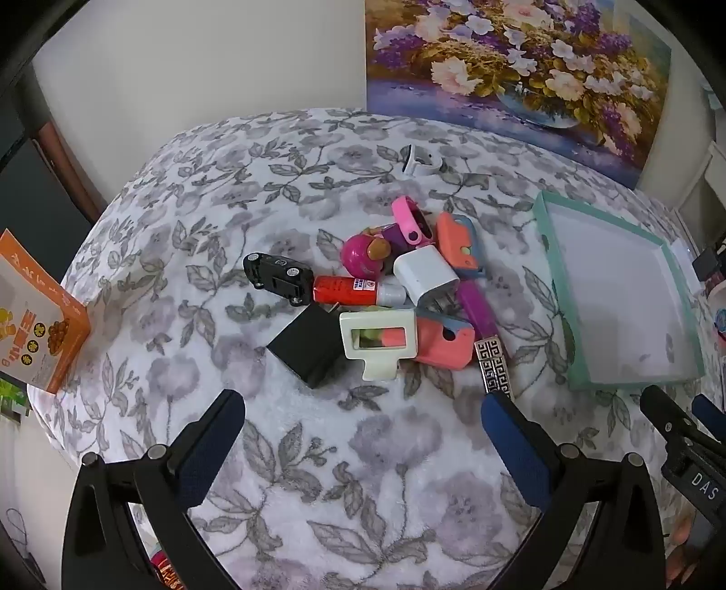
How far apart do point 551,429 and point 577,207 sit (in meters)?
0.276

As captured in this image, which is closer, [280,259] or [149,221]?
[280,259]

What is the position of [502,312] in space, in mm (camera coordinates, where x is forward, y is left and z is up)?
(230, -127, 0)

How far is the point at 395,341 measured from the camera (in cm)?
20.1

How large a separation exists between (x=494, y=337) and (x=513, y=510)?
5.61 inches

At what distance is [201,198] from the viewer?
327mm

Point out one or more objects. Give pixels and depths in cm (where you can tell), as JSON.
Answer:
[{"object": "pink ring", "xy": [410, 222]}, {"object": "black cube", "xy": [308, 349], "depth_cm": 19.4}, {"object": "pink case", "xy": [442, 347], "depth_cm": 19.8}, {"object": "black toy car", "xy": [277, 276], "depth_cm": 22.5}, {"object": "white charger", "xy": [426, 274], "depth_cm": 22.0}, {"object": "orange box", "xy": [36, 317]}]

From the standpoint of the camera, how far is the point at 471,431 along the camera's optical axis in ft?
0.613

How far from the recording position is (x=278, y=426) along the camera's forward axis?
0.639ft

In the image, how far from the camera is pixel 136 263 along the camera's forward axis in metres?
0.282

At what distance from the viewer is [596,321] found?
0.217m

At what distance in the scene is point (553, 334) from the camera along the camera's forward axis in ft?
0.713

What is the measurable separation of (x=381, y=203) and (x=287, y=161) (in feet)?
0.560

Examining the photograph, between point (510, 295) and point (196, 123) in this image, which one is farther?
point (196, 123)

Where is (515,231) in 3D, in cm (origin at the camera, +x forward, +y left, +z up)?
(27.3, -17.4, 9.1)

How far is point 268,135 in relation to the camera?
1.308 ft

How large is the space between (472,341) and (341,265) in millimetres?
135

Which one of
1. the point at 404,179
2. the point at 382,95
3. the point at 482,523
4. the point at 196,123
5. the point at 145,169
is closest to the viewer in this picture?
the point at 482,523
